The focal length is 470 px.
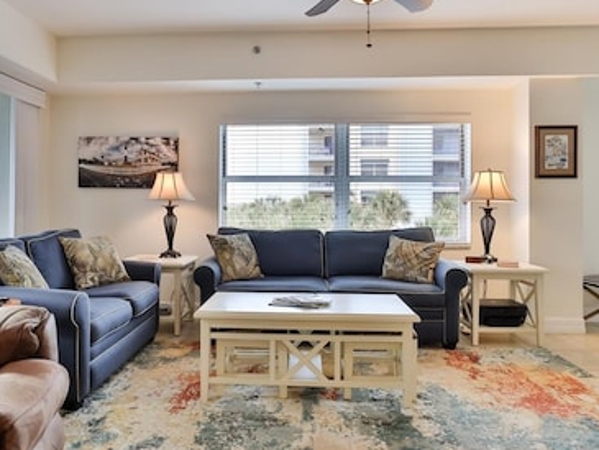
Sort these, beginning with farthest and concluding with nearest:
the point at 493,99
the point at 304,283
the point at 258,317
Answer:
1. the point at 493,99
2. the point at 304,283
3. the point at 258,317

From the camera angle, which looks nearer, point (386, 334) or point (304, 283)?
point (386, 334)

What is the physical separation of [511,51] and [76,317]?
3839mm

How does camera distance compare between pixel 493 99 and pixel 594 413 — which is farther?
pixel 493 99

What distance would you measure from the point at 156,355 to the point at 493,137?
358cm

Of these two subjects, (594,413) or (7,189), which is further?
(7,189)

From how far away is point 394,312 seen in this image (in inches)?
100

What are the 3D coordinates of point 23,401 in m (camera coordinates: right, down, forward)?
(-0.81, 0.52, 1.37)

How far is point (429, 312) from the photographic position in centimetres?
361

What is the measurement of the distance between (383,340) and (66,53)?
3654mm

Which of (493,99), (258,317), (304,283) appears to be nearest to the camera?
(258,317)

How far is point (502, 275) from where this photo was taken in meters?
3.85

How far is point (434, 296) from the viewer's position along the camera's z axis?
11.8ft

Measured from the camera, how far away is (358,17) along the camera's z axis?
3687mm

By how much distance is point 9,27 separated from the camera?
3.33 m

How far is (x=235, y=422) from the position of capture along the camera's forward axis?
2.33 metres

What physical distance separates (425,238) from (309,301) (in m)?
1.88

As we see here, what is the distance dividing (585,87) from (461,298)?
7.33 ft

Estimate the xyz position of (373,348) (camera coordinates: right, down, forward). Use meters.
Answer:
(0.40, 0.68, 2.68)

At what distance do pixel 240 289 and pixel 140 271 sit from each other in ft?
2.66

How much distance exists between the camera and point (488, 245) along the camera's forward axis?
4263 millimetres

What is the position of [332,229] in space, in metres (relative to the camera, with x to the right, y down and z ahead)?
(0.31, 0.03, 4.70)

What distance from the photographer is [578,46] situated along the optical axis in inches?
158
